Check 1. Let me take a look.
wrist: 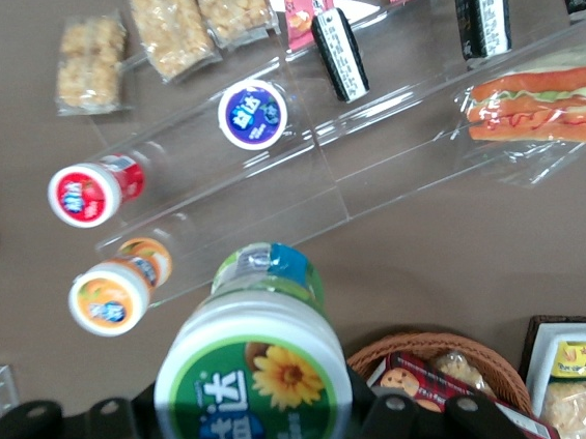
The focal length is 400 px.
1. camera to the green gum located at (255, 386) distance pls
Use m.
0.108
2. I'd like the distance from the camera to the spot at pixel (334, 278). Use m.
0.541
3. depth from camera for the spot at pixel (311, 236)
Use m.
0.523
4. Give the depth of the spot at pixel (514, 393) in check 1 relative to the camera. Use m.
0.526
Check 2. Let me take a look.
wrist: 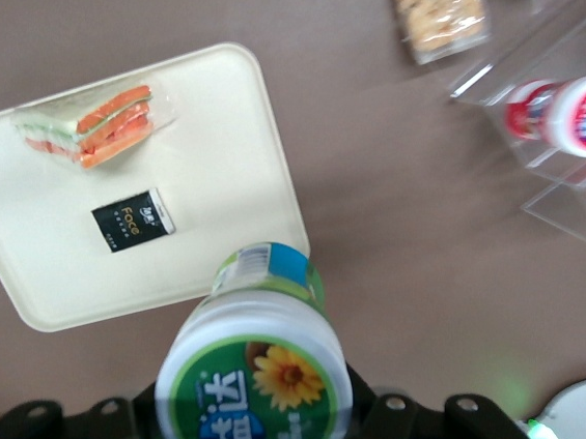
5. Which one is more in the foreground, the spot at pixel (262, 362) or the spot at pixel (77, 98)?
spot at pixel (262, 362)
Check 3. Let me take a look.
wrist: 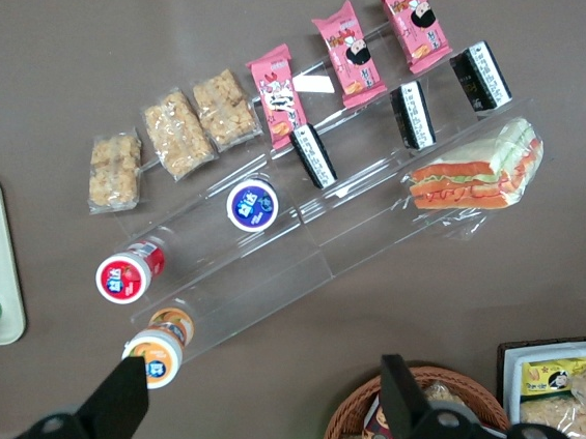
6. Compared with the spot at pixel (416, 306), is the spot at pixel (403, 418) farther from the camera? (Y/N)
N
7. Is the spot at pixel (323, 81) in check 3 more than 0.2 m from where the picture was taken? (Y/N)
Y
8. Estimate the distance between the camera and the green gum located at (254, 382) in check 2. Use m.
0.109
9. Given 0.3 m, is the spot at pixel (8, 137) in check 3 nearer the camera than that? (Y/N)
N
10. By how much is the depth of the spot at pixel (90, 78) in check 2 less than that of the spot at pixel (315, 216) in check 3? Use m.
0.172
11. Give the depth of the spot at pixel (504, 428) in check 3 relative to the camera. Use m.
0.600
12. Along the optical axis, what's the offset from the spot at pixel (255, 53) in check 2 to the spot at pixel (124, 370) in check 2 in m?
0.120
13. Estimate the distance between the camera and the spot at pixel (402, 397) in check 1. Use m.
0.105
